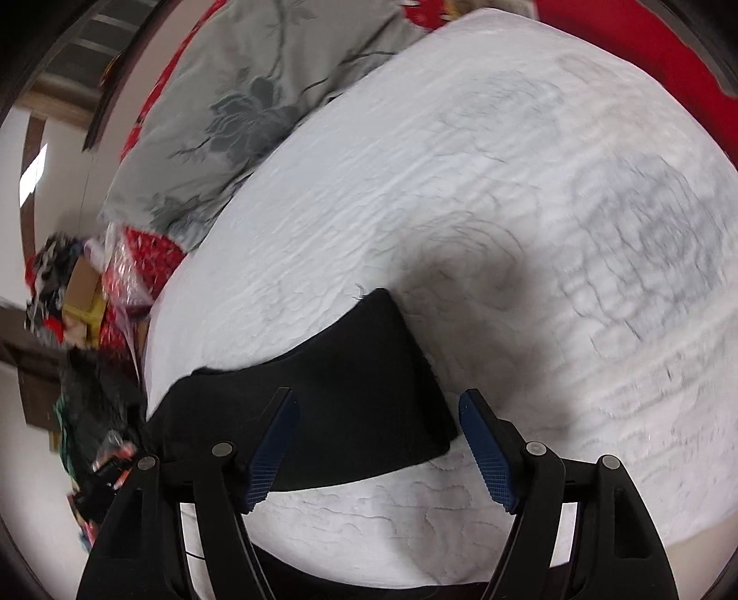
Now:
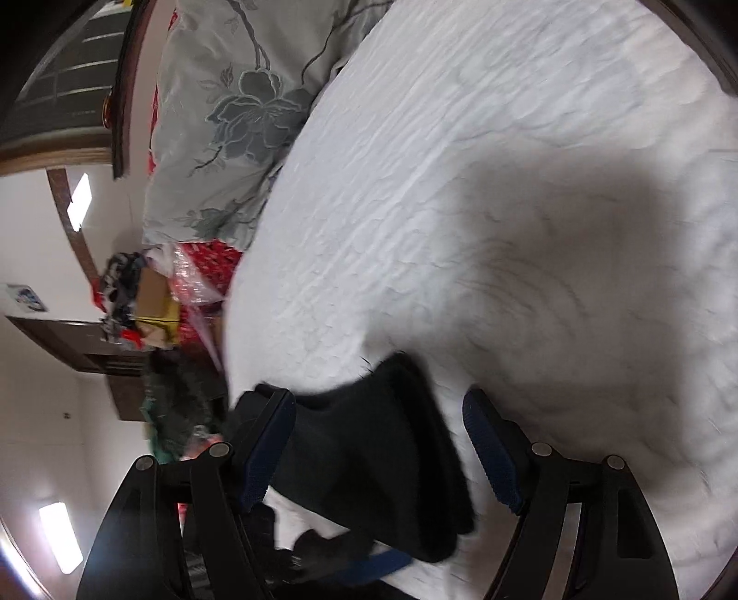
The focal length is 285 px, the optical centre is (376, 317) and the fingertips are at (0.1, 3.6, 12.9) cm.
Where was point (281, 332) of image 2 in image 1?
[237, 309]
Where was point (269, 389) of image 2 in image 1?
[213, 372]
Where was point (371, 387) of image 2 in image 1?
[363, 313]
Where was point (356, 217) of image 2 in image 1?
[340, 205]
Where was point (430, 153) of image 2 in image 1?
[414, 163]
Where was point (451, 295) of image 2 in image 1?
[425, 247]
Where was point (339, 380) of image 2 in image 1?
[304, 338]
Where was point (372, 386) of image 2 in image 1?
[364, 312]
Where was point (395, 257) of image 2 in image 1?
[378, 228]
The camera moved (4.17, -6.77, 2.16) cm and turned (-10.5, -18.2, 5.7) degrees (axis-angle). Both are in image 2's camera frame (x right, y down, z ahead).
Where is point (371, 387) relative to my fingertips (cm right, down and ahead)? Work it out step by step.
Same point in image 1: (363, 313)
Lens distortion: small
Corrected for the turn = (363, 313) rotated by (10.5, 18.2, -5.7) degrees = (453, 255)
Shift in y = 255 - 387 = -132 px
Pixels from centre = 255 - 317 = -62 px
Depth = (focal length × move down - pixels from centre × move ahead) / shift = (285 × (-6.77) - (-62) × 2.16) / (-132) = (-1929.45 - (-133.92)) / (-132) = -1795.53 / (-132) = 13.6 cm
Right of the camera = (x - centre x) × depth / focal length = (371 - 376) × 13.6 / 285 = -0.2 cm
Down from the camera = (y - centre y) × depth / focal length = (387 - 317) × 13.6 / 285 = 3.3 cm
Offset = (right, down, depth) - fingertips = (-0.2, 3.3, 13.6) - (0.1, 3.6, 12.9) = (-0.3, -0.3, 0.7) cm
Between the fingers? maybe
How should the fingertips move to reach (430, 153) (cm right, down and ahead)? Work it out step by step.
Same point in image 1: (414, 163)
Lens distortion: too large to triangulate
Estimated depth ≈ 12.9 cm
Right of the camera ≈ 2.8 cm
Down from the camera ≈ -8.5 cm
Offset = (right, down, depth) - fingertips = (2.8, -8.5, 12.9) - (0.1, 3.6, 12.9) = (2.7, -12.1, 0.0) cm
Between the fingers? no
